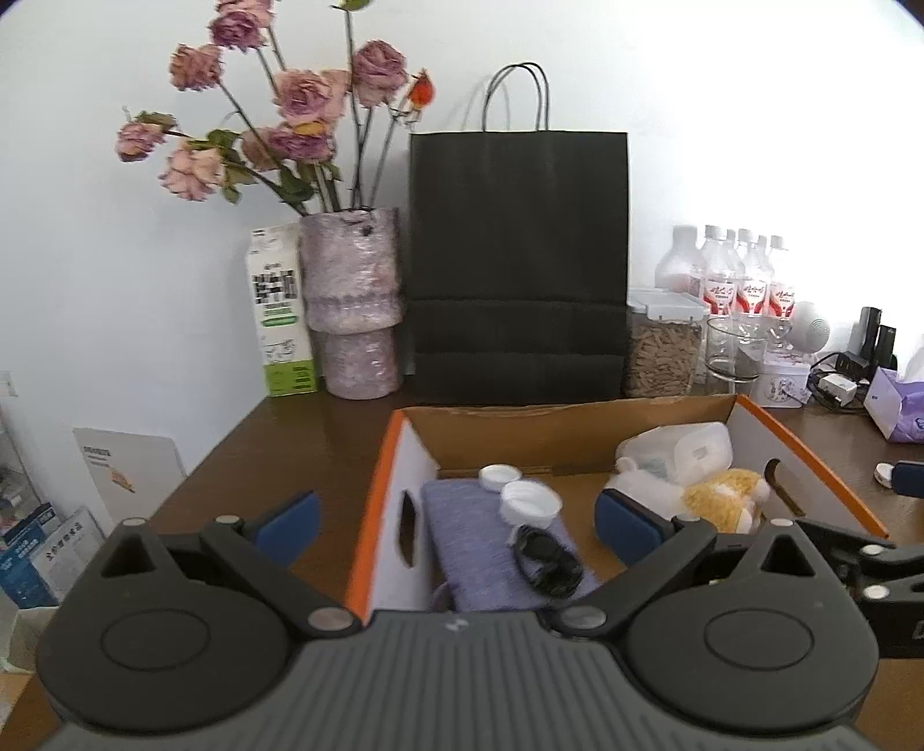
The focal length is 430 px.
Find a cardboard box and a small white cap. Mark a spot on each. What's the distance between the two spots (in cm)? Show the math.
Cardboard box: at (566, 447), depth ≈ 37.8 cm
Small white cap: at (489, 478), depth ≈ 32.0 cm
Difference in the image plane ≈ 7.5 cm
Depth difference = 37.8 - 32.0 = 5.8 cm
Straight-line distance = sqrt(difference in the image plane^2 + depth difference^2) = sqrt(7.5^2 + 5.8^2) = 9.5 cm
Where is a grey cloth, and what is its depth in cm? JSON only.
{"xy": [469, 533], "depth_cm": 26.6}
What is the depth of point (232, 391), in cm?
70.5
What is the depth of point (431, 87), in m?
0.321
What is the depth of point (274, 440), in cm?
46.6
